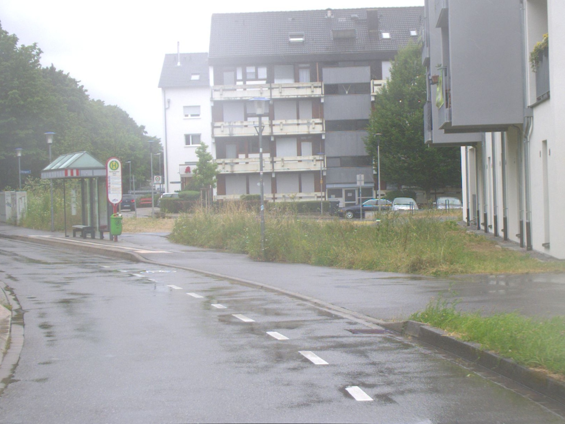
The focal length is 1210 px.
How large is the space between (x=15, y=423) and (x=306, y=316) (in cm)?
774

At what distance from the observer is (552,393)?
29.7ft

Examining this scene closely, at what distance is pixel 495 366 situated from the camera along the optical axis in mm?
10537

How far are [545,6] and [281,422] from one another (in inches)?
909

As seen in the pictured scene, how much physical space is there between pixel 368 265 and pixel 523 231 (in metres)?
9.80

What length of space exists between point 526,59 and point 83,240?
59.4 ft

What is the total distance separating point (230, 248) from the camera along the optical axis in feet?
120

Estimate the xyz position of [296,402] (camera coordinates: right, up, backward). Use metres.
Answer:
(0.10, -1.41, -8.99)

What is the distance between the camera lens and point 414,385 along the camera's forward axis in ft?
32.3

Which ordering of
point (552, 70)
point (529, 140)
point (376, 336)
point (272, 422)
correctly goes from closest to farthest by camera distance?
1. point (272, 422)
2. point (376, 336)
3. point (552, 70)
4. point (529, 140)

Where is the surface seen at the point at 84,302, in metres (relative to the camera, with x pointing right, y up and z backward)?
(-6.92, -3.13, -42.16)

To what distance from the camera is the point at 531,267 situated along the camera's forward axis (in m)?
24.5

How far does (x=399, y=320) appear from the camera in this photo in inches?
581

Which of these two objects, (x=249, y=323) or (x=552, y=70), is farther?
(x=552, y=70)

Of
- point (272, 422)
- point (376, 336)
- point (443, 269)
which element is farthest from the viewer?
point (443, 269)

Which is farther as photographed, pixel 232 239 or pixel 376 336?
pixel 232 239

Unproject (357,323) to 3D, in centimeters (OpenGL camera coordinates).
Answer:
(90, -133, -1454)

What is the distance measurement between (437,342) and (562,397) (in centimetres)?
358

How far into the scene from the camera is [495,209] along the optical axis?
138 ft

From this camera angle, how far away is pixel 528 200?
3306cm

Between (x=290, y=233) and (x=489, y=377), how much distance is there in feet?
70.2

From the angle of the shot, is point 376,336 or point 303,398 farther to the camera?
point 376,336

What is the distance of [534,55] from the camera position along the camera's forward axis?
2997 cm
